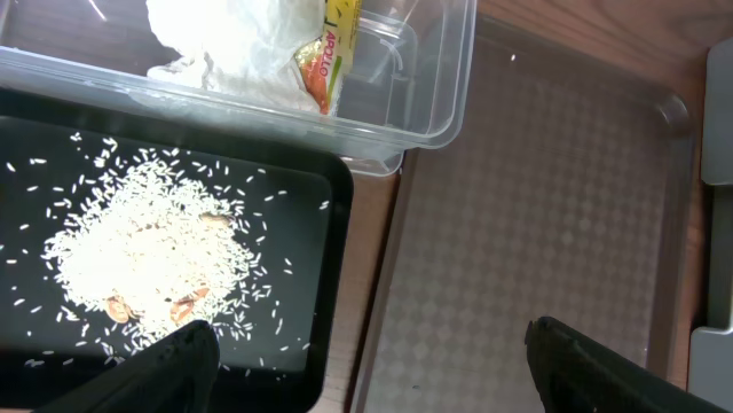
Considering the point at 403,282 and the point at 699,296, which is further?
the point at 699,296

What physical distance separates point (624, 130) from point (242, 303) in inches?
15.98

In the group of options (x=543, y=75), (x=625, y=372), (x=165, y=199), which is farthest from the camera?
(x=543, y=75)

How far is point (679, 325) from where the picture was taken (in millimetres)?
373

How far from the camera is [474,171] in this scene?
1.114 feet

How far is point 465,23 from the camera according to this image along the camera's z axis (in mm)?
231

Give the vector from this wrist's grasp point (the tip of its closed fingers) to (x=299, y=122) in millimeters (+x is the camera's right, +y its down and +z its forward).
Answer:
(-39, -82, 118)

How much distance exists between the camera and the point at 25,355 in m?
0.251

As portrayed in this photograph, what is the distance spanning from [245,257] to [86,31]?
208mm

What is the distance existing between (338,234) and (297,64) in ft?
0.434

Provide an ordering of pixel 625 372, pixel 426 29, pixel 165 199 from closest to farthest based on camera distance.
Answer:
pixel 625 372
pixel 165 199
pixel 426 29

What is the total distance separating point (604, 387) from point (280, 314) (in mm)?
255

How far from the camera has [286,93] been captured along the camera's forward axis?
26.6 centimetres

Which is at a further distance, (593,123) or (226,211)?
(593,123)

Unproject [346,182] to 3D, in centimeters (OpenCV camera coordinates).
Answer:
(-1.8, -1.9, 29.8)

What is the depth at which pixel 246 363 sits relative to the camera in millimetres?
281

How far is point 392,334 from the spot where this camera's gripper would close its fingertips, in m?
0.226

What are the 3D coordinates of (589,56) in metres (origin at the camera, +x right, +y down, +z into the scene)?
(0.224, -0.153, 0.375)

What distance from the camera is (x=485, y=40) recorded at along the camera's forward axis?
1.160 ft

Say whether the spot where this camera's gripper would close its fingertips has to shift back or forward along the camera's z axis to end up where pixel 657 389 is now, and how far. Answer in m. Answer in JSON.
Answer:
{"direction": "back", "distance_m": 0.036}

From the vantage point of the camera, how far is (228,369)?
0.912 feet

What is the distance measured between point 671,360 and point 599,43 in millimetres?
328

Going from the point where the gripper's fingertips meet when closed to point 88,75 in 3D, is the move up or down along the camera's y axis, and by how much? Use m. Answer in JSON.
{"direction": "up", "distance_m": 0.099}

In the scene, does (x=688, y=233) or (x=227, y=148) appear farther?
(x=688, y=233)

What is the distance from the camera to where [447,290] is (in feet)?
1.061

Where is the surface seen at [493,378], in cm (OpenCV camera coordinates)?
(10.9, 15.0, 32.6)

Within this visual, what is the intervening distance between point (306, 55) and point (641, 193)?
0.358 m
